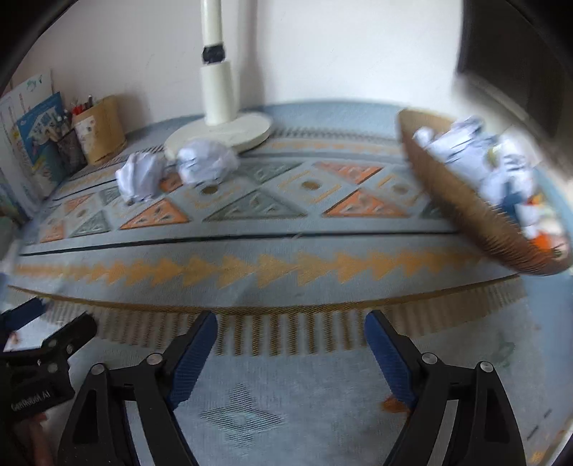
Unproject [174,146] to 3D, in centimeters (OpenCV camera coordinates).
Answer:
(-15.5, -14.5, 24.4)

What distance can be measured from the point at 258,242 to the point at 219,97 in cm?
25.2

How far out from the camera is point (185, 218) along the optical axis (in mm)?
179

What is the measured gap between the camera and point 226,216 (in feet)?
0.588

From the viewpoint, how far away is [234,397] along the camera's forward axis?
0.322 feet

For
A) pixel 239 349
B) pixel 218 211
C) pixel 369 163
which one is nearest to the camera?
pixel 239 349

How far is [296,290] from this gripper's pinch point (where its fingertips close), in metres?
0.016

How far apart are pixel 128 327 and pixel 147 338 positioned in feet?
0.065

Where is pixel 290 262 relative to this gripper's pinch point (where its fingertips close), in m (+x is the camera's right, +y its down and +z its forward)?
(0.000, -0.030, 0.023)

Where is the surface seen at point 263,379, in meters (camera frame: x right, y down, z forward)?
(-0.014, 0.068, 0.105)

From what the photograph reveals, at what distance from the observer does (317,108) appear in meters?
0.329

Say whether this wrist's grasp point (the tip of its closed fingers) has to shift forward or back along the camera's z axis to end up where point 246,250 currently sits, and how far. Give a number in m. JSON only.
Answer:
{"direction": "forward", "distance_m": 0.029}

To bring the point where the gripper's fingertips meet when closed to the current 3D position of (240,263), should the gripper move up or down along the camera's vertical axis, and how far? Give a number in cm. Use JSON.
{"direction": "up", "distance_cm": 3.0}

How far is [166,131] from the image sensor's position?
31.5 centimetres

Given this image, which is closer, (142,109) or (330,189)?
(330,189)

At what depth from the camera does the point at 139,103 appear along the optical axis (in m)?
0.285

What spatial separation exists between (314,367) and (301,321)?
2.8cm

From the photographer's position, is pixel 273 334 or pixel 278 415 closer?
pixel 278 415

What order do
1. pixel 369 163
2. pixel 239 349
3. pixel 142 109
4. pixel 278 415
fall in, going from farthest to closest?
pixel 142 109 → pixel 369 163 → pixel 239 349 → pixel 278 415

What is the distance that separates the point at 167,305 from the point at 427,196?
26.8 centimetres

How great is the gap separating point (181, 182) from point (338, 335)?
21.4 cm

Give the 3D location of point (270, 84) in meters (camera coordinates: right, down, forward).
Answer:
(-0.032, -0.295, 0.302)

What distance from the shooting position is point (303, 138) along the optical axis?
276mm

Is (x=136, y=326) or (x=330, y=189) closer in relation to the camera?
(x=136, y=326)

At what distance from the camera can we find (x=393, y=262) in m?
0.152

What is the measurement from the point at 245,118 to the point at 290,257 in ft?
0.844

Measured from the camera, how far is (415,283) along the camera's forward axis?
5.54 inches
